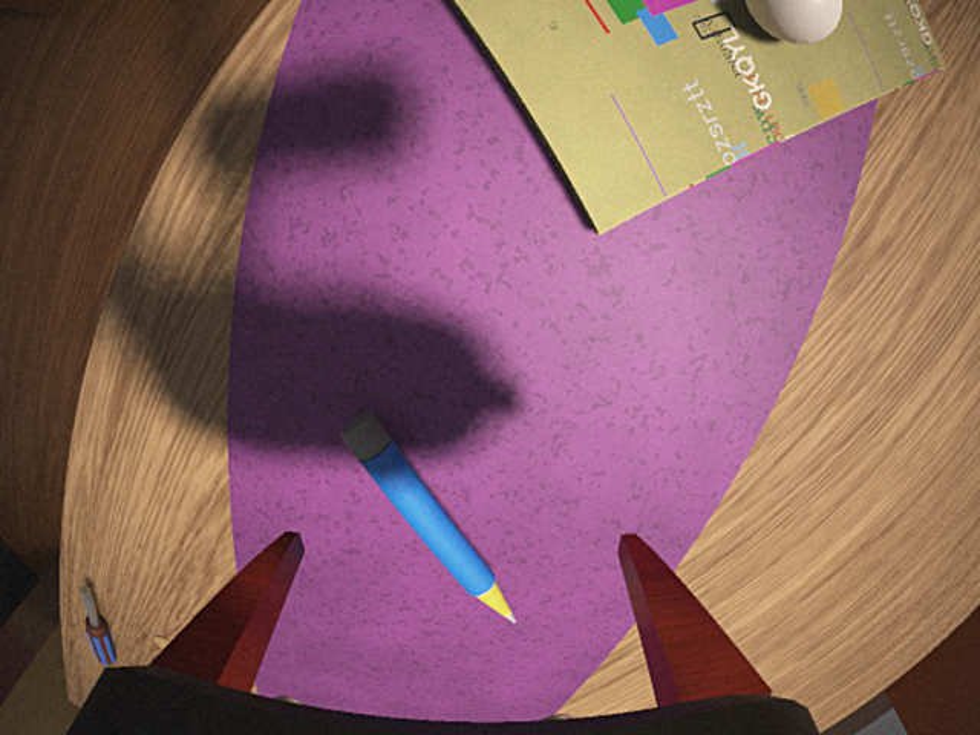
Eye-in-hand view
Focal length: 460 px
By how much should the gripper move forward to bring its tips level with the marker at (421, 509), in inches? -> 2.0
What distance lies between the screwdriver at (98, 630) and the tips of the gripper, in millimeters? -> 375
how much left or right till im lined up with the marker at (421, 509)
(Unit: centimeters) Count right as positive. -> -1.7
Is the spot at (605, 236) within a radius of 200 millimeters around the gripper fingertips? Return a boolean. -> true
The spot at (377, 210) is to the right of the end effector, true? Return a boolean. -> false
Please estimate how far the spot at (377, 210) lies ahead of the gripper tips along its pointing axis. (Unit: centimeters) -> 6.3
